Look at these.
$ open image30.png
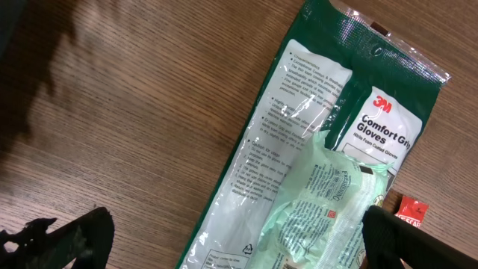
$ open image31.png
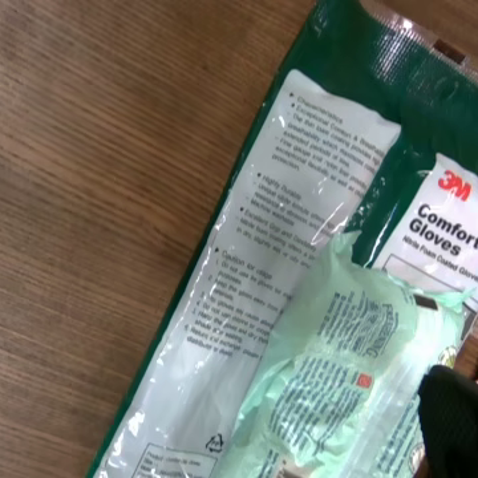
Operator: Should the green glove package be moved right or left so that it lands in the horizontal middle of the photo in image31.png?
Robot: left
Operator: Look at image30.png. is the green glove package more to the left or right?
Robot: right
